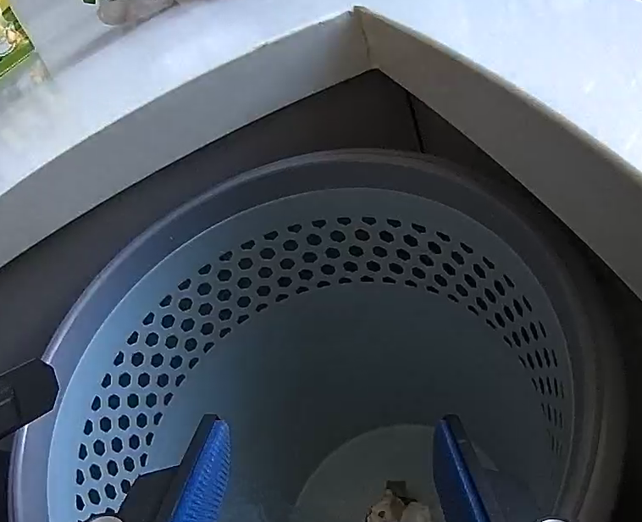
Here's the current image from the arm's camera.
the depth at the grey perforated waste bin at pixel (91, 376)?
264 mm

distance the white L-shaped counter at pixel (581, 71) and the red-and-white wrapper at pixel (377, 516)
334 mm

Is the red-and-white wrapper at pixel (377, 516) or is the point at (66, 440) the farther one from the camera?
the red-and-white wrapper at pixel (377, 516)

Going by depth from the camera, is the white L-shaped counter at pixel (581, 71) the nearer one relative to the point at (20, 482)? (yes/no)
yes

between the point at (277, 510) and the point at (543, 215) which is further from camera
the point at (277, 510)

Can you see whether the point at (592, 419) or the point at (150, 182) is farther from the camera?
the point at (150, 182)

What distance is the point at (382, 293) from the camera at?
316 mm

